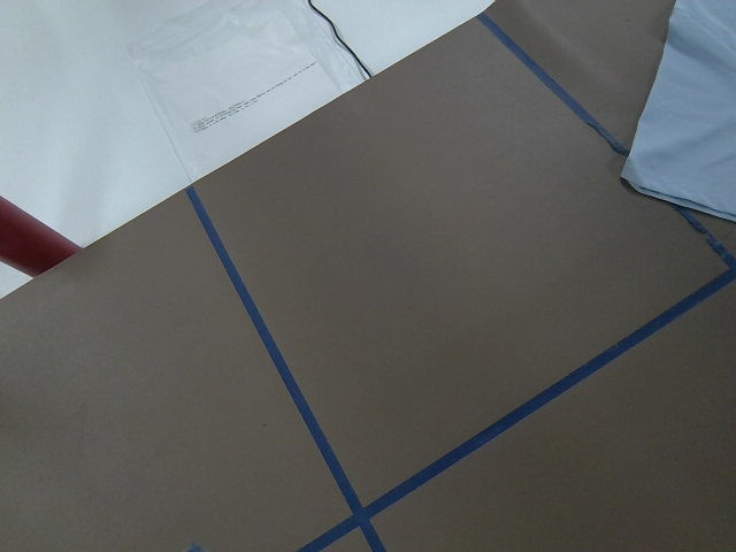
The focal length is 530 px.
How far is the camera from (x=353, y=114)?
0.614 metres

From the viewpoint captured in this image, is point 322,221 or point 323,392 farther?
point 322,221

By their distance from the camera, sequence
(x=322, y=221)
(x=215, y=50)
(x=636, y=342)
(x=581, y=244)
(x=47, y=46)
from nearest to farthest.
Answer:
(x=636, y=342), (x=581, y=244), (x=322, y=221), (x=215, y=50), (x=47, y=46)

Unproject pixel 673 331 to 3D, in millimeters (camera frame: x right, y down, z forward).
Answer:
(269, 46, 472)

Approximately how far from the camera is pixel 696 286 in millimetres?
483

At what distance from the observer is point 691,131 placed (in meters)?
0.538

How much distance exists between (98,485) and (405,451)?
0.963 feet

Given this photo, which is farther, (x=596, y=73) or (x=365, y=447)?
(x=596, y=73)

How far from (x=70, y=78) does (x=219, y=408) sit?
0.652 metres

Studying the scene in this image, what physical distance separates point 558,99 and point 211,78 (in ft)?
1.676

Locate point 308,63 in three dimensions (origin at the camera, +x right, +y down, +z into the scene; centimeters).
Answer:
(-8.8, -31.9, 79.1)

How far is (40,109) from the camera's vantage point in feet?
2.759

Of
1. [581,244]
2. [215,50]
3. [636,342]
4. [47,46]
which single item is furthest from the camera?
[47,46]

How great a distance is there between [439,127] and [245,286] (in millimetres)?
273

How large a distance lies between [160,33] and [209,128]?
22.1 centimetres

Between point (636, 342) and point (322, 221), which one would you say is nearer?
point (636, 342)

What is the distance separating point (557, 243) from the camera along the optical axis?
1.703 feet

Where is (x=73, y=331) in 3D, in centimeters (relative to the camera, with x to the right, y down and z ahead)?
(-31.5, 5.6, 56.9)

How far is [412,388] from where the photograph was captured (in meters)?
0.491

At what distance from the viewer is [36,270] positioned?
638 mm

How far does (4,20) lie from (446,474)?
1.057 meters

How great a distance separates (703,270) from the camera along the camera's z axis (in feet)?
1.597

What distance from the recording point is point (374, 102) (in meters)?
0.615
